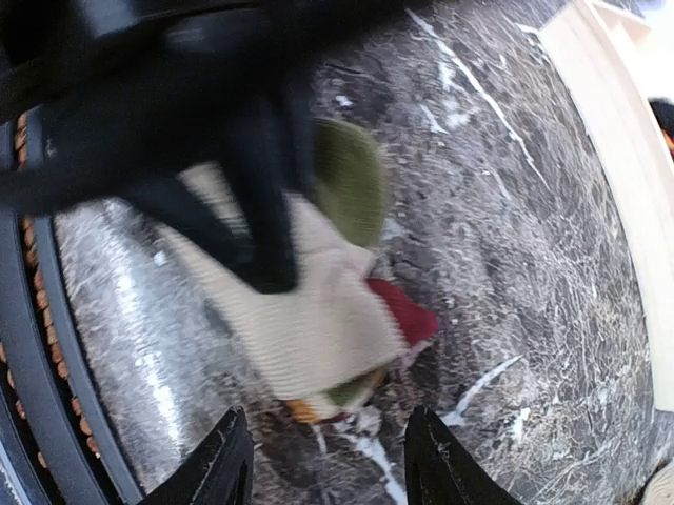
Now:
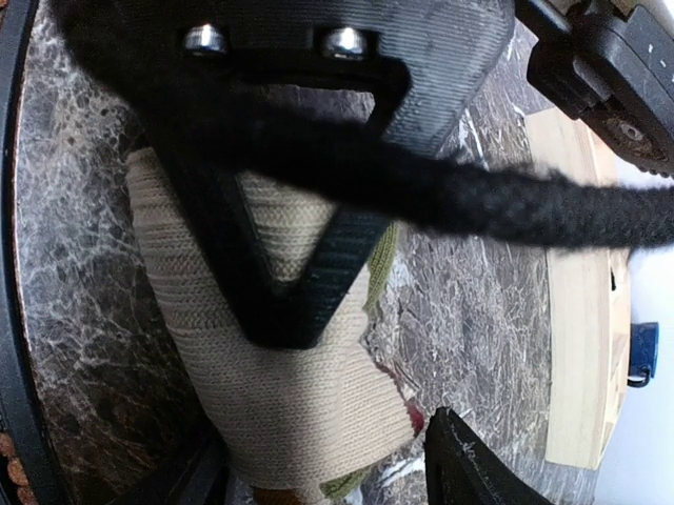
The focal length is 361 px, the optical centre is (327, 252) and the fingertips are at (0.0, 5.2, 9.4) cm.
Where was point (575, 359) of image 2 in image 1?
[664, 285]
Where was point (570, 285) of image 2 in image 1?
[638, 201]
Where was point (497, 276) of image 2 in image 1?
[529, 207]
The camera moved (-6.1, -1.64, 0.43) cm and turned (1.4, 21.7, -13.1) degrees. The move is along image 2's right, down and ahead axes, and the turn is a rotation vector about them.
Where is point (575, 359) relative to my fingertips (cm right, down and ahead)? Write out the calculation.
In image 1: (664, 285)
Lens distortion: too large to triangulate
Depth by eye ≈ 23.6 cm
Right of the camera ≈ 20.1 cm
Down from the camera ≈ 8.6 cm
From the fingertips = (right, down, depth) - fingertips = (20.1, 8.6, 23.6) - (0.0, 5.2, 9.4) = (20.1, 3.4, 14.2) cm
Between the fingers? no
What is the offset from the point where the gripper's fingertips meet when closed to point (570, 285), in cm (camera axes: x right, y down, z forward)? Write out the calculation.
In image 1: (638, 201)
Lens distortion: too large to triangulate
Depth by eye ≈ 24.0 cm
Right of the camera ≈ 19.2 cm
Down from the camera ≈ 2.6 cm
From the fingertips = (right, down, depth) - fingertips = (19.2, 2.6, 24.0) - (0.0, 5.2, 9.4) = (19.2, -2.6, 14.6) cm
Between the fingers? no
